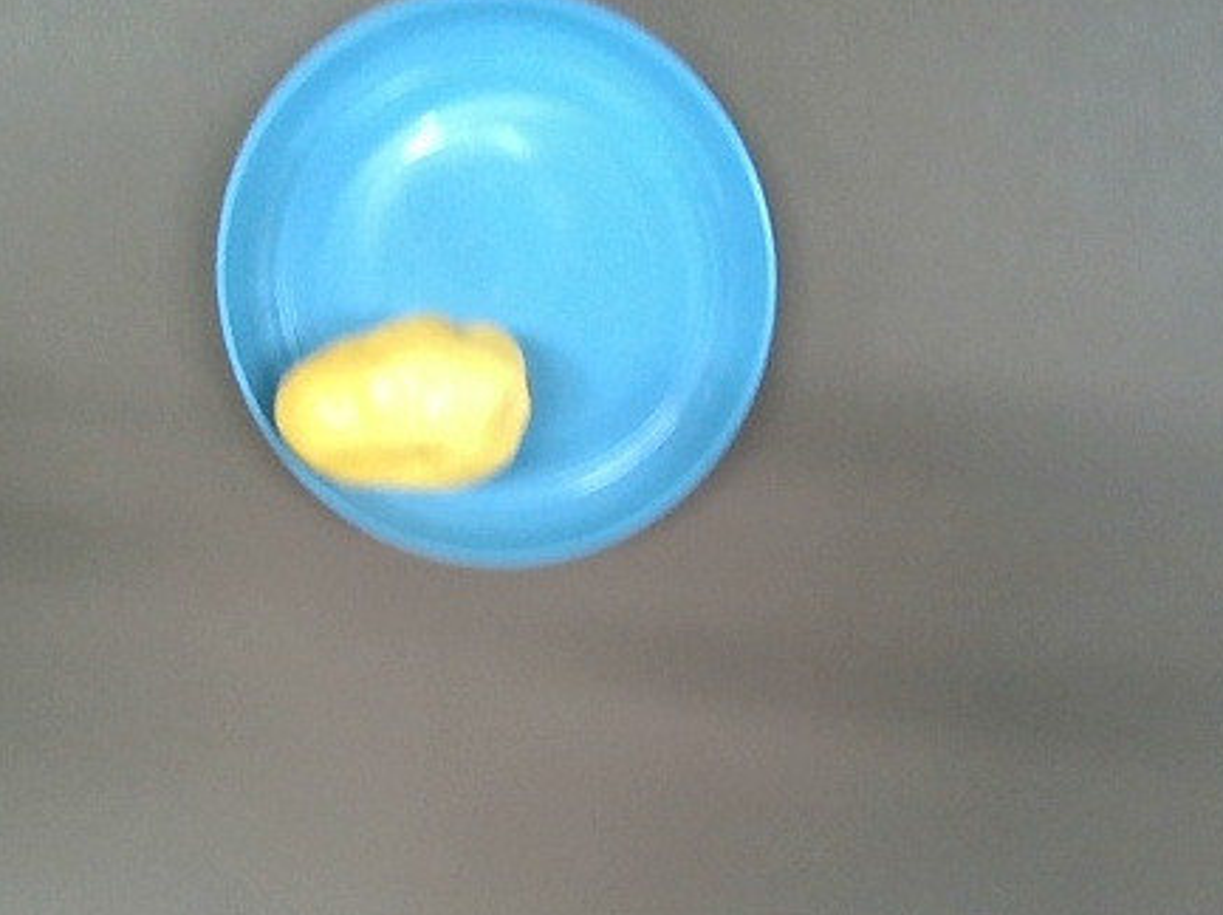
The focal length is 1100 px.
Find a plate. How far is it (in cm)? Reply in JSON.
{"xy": [597, 187], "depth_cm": 39.2}
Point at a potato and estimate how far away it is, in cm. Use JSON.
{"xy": [408, 402], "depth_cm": 37.1}
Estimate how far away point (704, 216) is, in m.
0.390
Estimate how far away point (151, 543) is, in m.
0.453
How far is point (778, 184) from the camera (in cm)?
39.6
